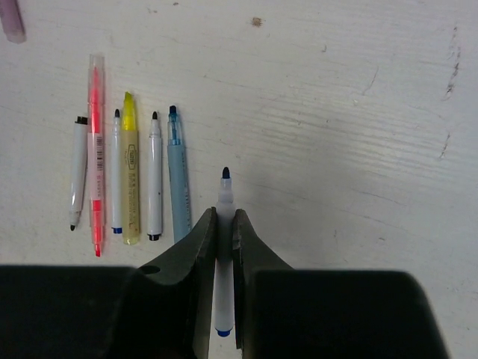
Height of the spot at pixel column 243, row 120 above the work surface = 0 centimeters
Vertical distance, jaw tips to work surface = 4 centimeters
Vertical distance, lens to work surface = 18 centimeters
